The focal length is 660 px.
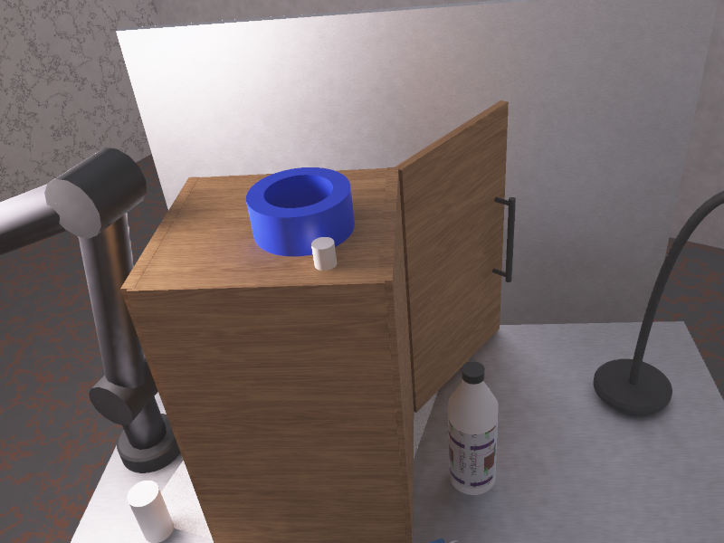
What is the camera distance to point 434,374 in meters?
1.11

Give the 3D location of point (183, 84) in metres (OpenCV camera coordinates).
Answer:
(-0.330, -0.345, 1.226)

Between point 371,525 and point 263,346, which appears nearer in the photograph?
point 263,346

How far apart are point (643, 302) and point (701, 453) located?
0.49m

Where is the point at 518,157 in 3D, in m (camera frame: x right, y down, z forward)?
(0.296, -0.217, 1.259)

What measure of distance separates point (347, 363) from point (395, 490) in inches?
8.67

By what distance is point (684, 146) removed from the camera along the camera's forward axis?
1.22 meters

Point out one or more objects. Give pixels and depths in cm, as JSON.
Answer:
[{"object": "cap", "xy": [324, 253], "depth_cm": 66.7}, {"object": "cylinder", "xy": [150, 511], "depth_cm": 91.4}, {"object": "bottle", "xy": [472, 433], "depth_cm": 89.5}]

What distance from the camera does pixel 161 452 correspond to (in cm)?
104.5

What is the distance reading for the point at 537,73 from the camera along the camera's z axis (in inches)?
45.91

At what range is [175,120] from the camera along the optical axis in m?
1.27

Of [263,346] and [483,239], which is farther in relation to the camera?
[483,239]

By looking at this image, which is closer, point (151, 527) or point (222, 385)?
point (222, 385)

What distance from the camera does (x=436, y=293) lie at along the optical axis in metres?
1.03

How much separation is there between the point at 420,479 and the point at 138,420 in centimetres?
43.8

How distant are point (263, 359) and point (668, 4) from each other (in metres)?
0.89

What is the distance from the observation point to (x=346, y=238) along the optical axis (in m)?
0.72

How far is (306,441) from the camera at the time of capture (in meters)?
0.80
